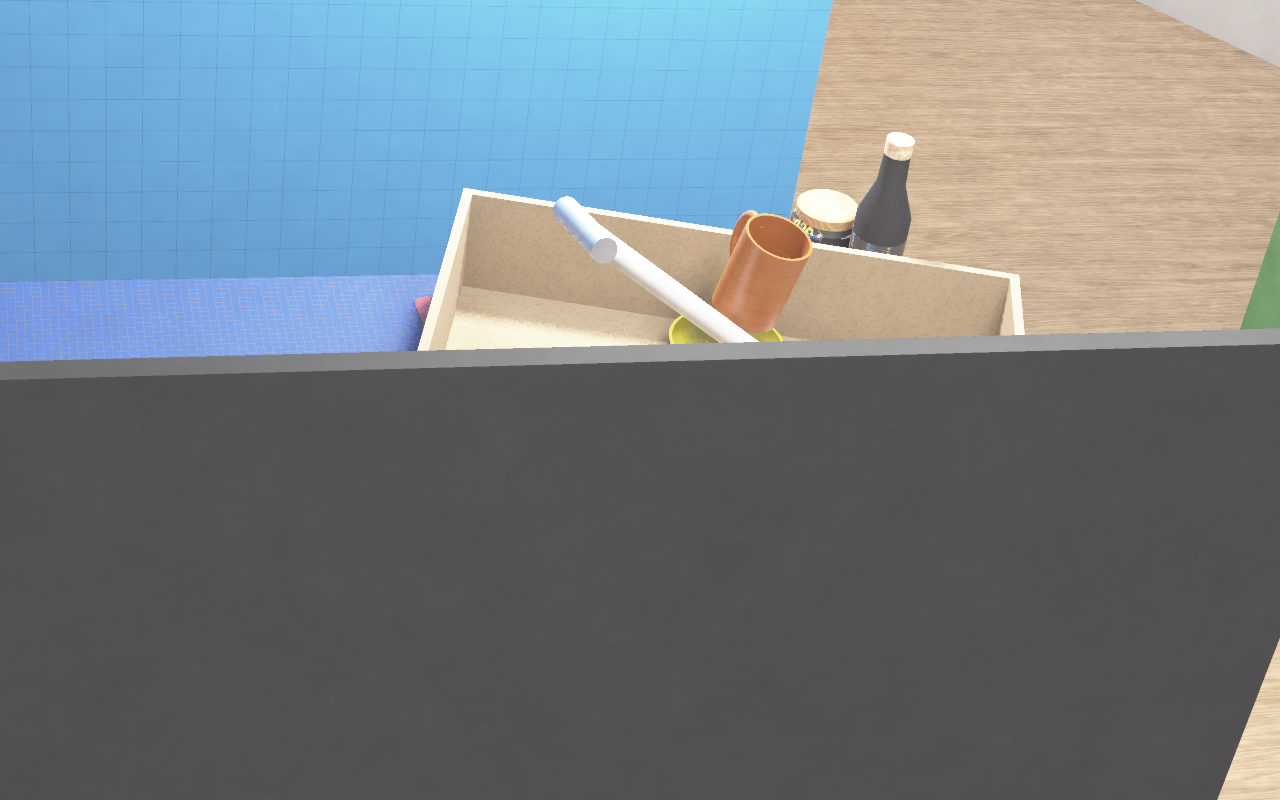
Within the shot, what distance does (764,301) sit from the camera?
2390 millimetres

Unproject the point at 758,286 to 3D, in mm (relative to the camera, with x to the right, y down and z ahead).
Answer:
(120, -115, 2378)

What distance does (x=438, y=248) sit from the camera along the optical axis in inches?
117.38

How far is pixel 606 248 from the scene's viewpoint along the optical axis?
224.2 centimetres

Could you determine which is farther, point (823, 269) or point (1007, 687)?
point (823, 269)

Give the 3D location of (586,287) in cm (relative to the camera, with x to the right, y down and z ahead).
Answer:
(-5.8, -12.2, 255.3)

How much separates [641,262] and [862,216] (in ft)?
1.06

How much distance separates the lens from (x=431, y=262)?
2.99 metres

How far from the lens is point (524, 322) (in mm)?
2523

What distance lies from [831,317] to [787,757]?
77.9 centimetres

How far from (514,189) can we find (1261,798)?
4.704 feet

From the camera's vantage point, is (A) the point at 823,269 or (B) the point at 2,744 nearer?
(B) the point at 2,744

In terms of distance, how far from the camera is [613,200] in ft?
9.84

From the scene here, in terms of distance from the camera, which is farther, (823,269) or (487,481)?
(823,269)

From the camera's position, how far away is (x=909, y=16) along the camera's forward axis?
211.67 inches

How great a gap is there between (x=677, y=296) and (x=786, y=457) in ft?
2.25

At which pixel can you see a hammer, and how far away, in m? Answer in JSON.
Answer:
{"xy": [644, 272], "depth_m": 2.320}

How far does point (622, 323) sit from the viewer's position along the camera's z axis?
2.55 metres
